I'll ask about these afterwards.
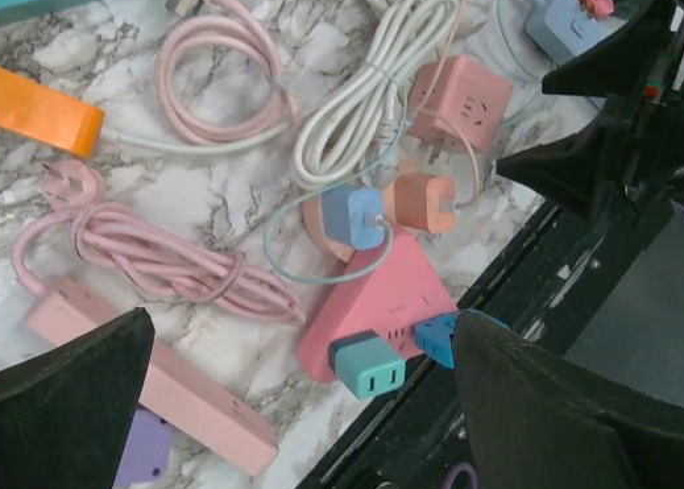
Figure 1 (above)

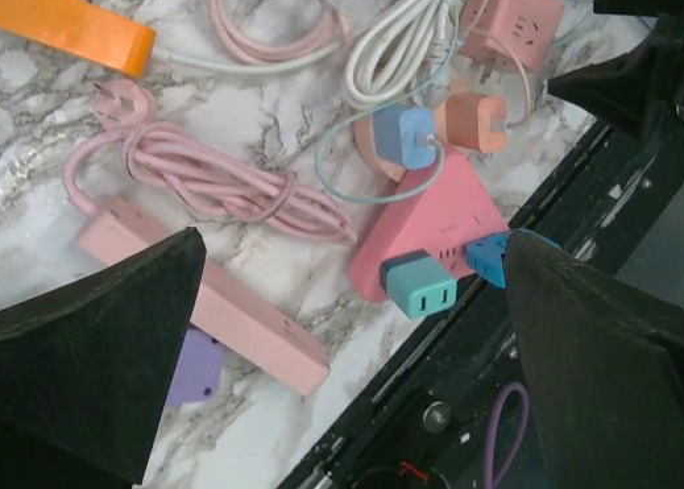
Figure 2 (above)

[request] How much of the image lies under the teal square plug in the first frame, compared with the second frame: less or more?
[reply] Less
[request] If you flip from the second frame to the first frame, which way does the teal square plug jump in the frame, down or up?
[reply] Down
